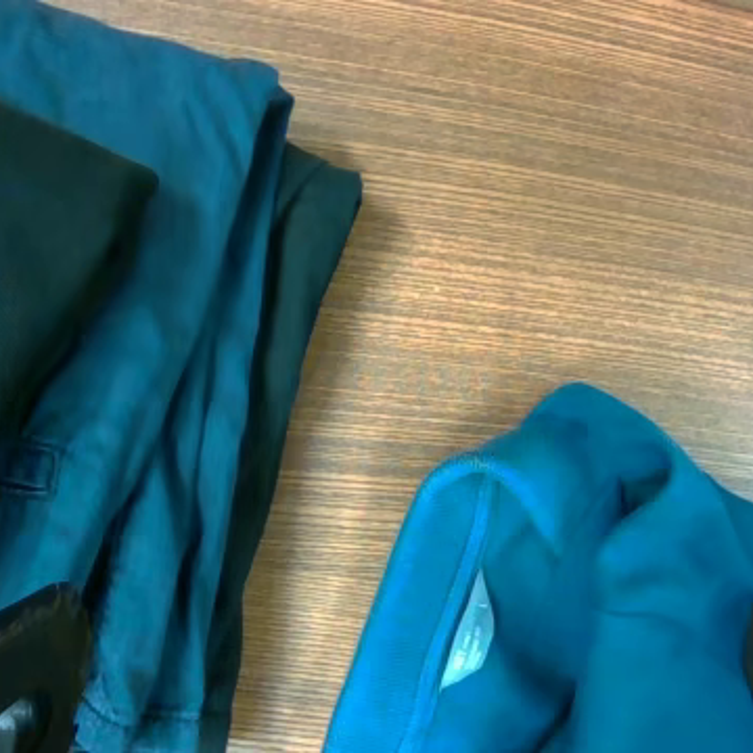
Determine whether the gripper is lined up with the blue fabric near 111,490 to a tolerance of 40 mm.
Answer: No.
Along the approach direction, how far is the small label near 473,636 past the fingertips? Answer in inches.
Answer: Approximately 4.5 in.
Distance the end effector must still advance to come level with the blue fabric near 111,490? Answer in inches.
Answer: About 3.4 in along the axis.
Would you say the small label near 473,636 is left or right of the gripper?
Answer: Right, as far as I can tell.
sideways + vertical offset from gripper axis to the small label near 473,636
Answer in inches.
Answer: Go 0.8 in right and 5.0 in down.
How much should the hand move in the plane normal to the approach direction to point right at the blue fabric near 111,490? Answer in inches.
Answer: It's 3.4 in left and 1.5 in down in the gripper's frame.
